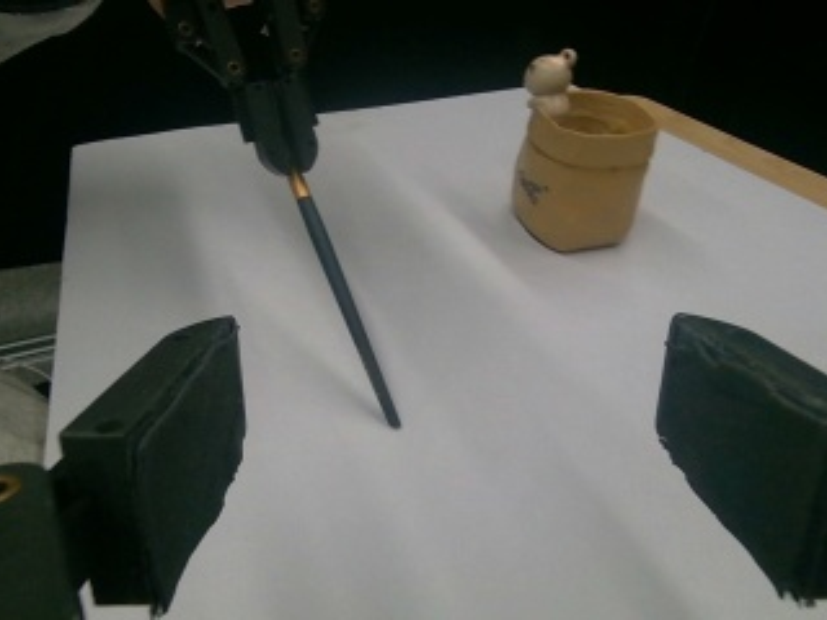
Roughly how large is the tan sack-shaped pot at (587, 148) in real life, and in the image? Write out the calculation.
Real size: about 10.5 cm
Edge pixels: (559, 248), (603, 91)
Size in the image = sqrt((603 - 559)^2 + (248 - 91)^2) = 163 px
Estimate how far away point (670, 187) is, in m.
0.426
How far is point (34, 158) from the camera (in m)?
1.246
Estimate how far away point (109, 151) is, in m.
0.459
